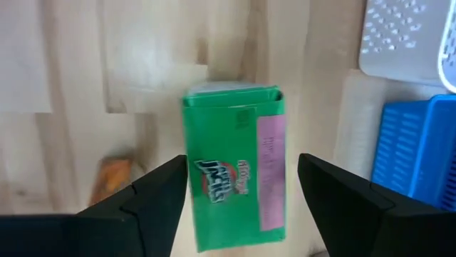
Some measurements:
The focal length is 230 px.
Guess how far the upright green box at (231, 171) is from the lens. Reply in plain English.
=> It's 10 centimetres away.
